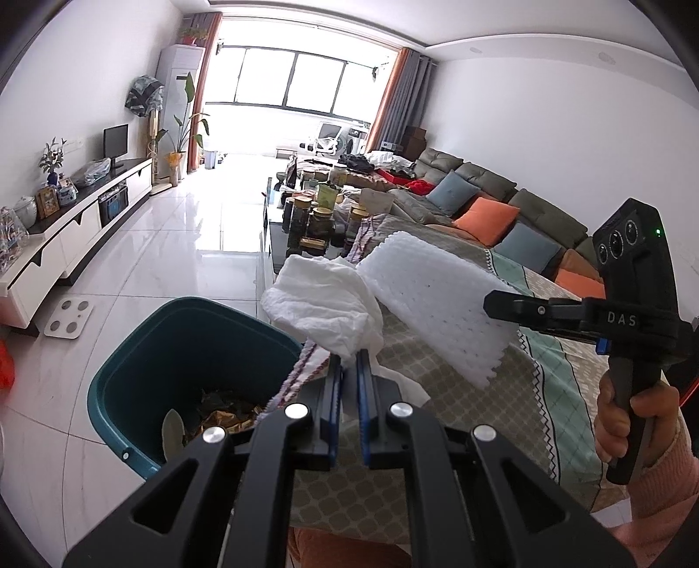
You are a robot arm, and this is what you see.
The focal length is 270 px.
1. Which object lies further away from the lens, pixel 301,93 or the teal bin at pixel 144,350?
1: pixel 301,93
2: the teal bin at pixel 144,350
1
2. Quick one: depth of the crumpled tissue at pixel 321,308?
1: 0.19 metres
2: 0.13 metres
2
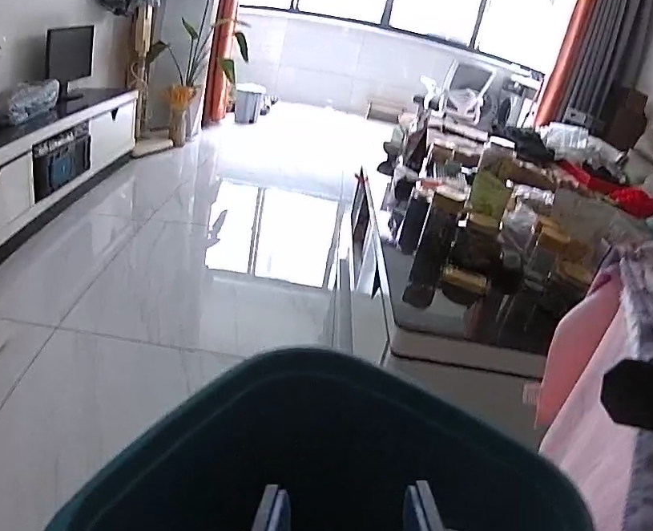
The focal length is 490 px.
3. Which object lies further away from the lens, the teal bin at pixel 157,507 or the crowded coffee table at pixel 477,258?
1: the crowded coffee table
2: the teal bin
1
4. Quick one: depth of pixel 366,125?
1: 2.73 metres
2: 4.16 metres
2
